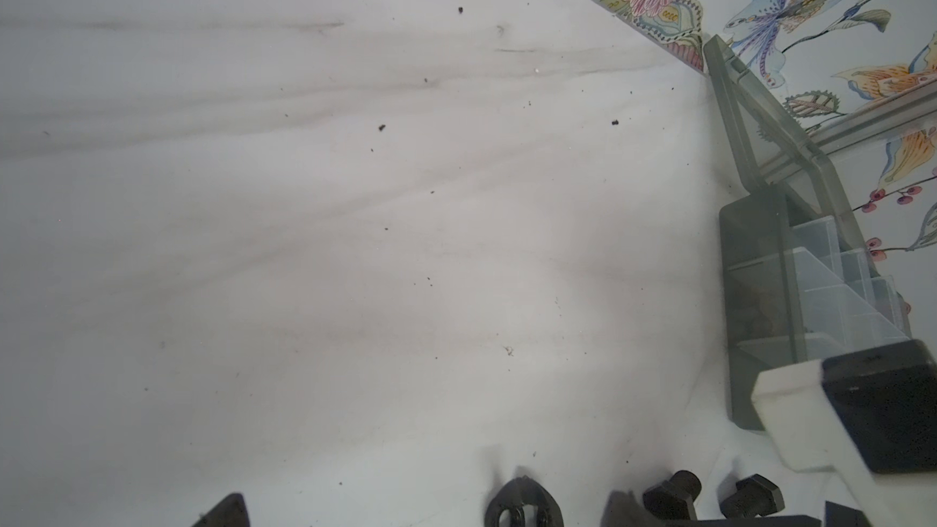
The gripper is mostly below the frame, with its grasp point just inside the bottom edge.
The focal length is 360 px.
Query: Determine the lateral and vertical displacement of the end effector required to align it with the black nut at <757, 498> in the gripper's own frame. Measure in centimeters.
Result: 23.1 cm to the right, 13.7 cm down.
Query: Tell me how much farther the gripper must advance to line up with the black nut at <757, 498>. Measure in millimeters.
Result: 107 mm.
